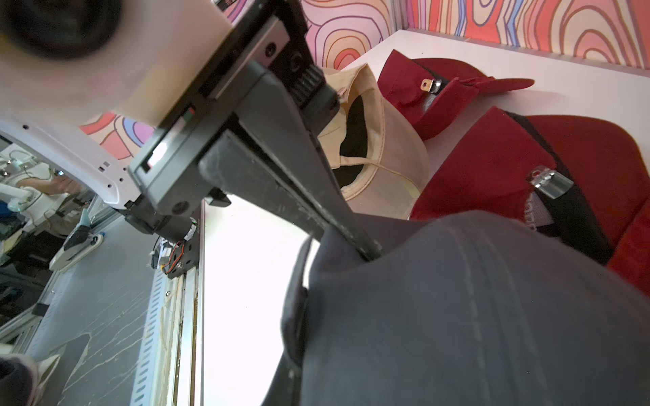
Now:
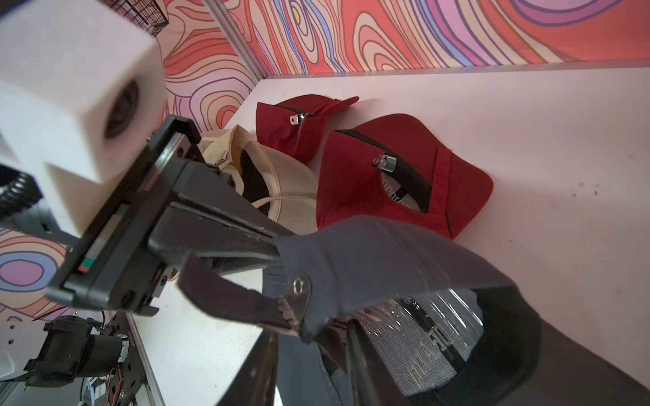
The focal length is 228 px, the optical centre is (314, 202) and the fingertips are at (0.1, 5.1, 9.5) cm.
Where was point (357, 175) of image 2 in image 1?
[497, 181]
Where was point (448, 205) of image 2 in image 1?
[639, 284]
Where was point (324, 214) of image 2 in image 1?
[426, 208]
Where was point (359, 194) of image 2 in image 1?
[481, 207]
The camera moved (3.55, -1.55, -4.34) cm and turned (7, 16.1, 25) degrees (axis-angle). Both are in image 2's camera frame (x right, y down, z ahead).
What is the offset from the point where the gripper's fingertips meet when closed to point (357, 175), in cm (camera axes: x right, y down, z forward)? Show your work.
In image 1: (497, 181)
Lens distortion: small
Corrected for the turn = (497, 181) rotated by (-7, -16.1, -25) degrees = (393, 159)
Disparity in x = 393 - 357 = 36 px
Pixels from centre = 393 - 314 = 79 px
Depth = (focal length · move right - pixels from centre · move ahead) / disparity = (228 · 3.55 - 79 · (-4.34)) / 36 = (809.4 - (-342.86)) / 36 = 1152.26 / 36 = 32.0 cm
Right of the camera ≈ 6.1 cm
Down from the camera ≈ -3.6 cm
Offset = (right, down, depth) - fingertips = (6.1, -3.6, 32.0) - (0.1, 5.1, 9.5) = (6.0, -8.7, 22.5) cm
Between the fingers? no
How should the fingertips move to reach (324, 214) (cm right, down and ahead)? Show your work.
In image 1: (426, 208)
Lens distortion: small
Corrected for the turn = (426, 208) rotated by (-7, -16.1, -25) degrees = (355, 203)
Disparity in x = 355 - 324 = 31 px
Pixels from centre = 355 - 314 = 41 px
Depth = (focal length · move right - pixels from centre · move ahead) / disparity = (228 · 3.55 - 41 · (-4.34)) / 31 = (809.4 - (-177.94)) / 31 = 987.34 / 31 = 31.8 cm
Right of the camera = (x - centre x) · depth / focal length = (324 - 314) · 31.8 / 228 = 1.4 cm
Down from the camera = (y - centre y) · depth / focal length = (214 - 202) · 31.8 / 228 = 1.7 cm
Offset = (right, down, depth) - fingertips = (1.4, 1.7, 31.8) - (0.1, 5.1, 9.5) = (1.3, -3.4, 22.3) cm
Between the fingers? no
